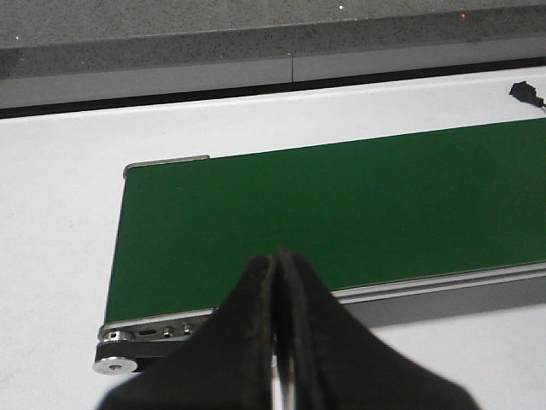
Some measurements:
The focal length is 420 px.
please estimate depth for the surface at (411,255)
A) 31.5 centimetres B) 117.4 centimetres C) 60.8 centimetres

A

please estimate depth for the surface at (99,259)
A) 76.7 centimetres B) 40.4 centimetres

B

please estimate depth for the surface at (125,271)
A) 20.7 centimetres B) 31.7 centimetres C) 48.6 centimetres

B

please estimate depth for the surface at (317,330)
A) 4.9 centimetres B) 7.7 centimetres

B

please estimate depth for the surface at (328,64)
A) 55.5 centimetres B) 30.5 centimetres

A

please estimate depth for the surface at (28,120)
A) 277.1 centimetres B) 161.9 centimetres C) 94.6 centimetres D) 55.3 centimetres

D

